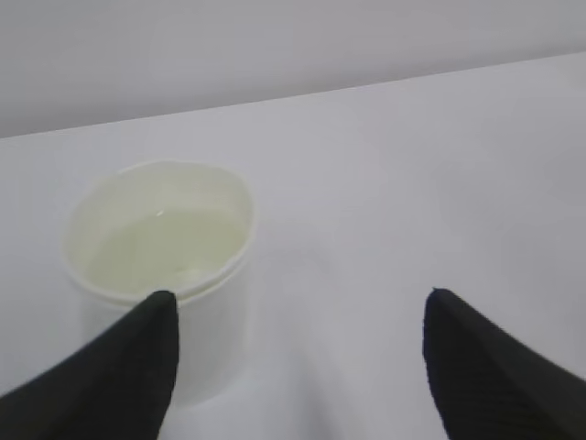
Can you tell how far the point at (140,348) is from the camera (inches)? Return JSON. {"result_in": 3.7}
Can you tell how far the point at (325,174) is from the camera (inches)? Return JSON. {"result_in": 13.1}
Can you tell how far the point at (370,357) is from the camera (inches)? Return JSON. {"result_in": 8.4}
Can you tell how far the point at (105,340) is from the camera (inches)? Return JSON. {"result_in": 3.6}
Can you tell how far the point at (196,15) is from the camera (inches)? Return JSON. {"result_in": 15.2}
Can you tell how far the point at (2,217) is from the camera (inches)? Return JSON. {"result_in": 11.4}
